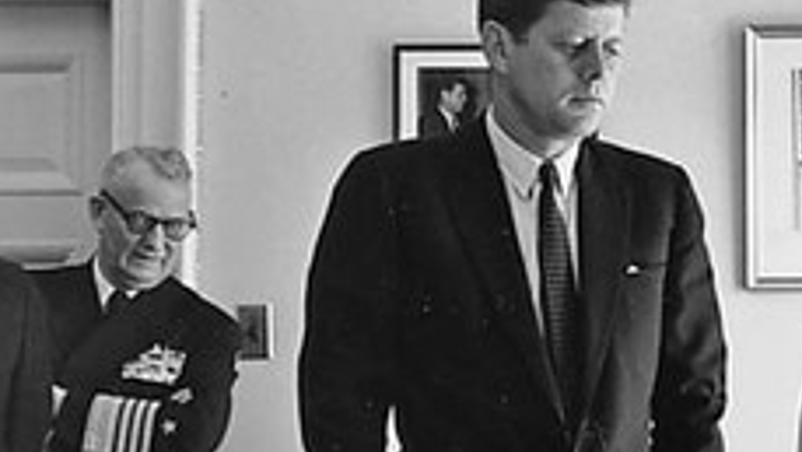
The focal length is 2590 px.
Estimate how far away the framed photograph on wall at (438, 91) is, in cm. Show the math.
Edges: (438, 43), (438, 136)
Actual span: about 16.7 cm
Span in the image = 136 - 43 = 93 px
Depth = focal length * actual span / span in the image = 2590 * 16.7 / 93 = 465.1 cm
